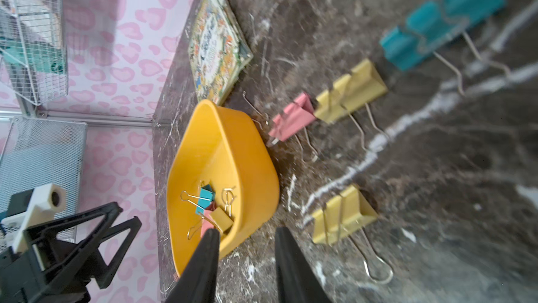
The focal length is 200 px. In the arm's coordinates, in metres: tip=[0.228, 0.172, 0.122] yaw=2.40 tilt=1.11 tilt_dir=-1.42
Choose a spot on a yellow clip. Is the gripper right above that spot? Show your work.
Yellow clip: at (358, 87)
Where the gripper would land: (356, 211)
Offset right in the picture ≈ 0.009 m
Offset up in the picture ≈ 0.082 m
Picture right, in the arm's axes = (cos(yaw), sin(yaw)) = (cos(2.40), sin(2.40)) = (-0.737, 0.675)
Picture up, in the arm's axes = (-sin(yaw), cos(yaw)) = (-0.675, -0.737)
Move = offset right · picture right + offset up · picture up = 0.009 · (-0.737, 0.675) + 0.082 · (-0.675, -0.737) = (-0.062, -0.054) m
New position = tip + move = (0.228, 0.172) + (-0.062, -0.054) = (0.166, 0.118) m
Length of the move = √((-0.062)² + (-0.054)²) = 0.082 m
Lined up (within 0.02 m)? 0.082 ≥ 0.02, so no
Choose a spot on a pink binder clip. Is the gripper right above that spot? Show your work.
Pink binder clip: at (297, 116)
Where the gripper would land: (356, 211)
Offset right in the picture ≈ -0.051 m
Offset up in the picture ≈ 0.070 m
Picture right, in the arm's axes = (cos(yaw), sin(yaw)) = (cos(2.40), sin(2.40)) = (-0.737, 0.675)
Picture up, in the arm's axes = (-sin(yaw), cos(yaw)) = (-0.675, -0.737)
Move = offset right · picture right + offset up · picture up = -0.051 · (-0.737, 0.675) + 0.070 · (-0.675, -0.737) = (-0.010, -0.086) m
New position = tip + move = (0.228, 0.172) + (-0.010, -0.086) = (0.218, 0.086) m
Length of the move = √((-0.010)² + (-0.086)²) = 0.087 m
Lined up (within 0.02 m)? 0.087 ≥ 0.02, so no
